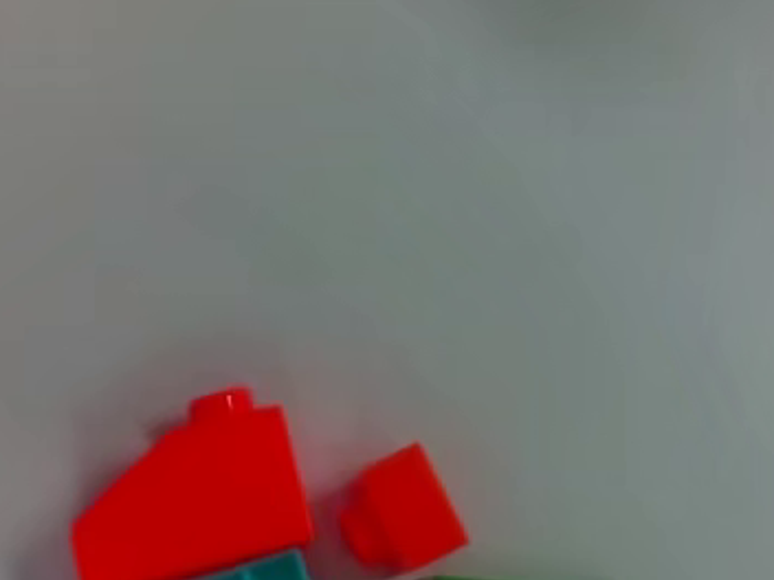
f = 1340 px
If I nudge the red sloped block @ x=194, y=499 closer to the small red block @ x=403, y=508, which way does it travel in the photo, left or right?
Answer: right
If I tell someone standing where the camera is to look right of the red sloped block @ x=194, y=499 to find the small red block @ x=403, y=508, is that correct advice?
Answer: yes
